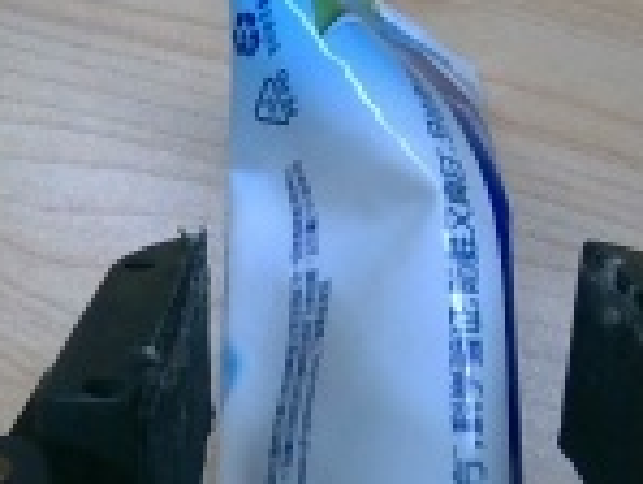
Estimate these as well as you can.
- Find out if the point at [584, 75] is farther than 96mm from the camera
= Yes.
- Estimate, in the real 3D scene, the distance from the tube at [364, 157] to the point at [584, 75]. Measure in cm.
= 7.0
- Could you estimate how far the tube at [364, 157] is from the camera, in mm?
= 119
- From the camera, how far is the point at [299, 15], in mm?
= 123
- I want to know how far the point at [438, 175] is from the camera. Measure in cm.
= 11.4
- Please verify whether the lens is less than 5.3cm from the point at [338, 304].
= No.
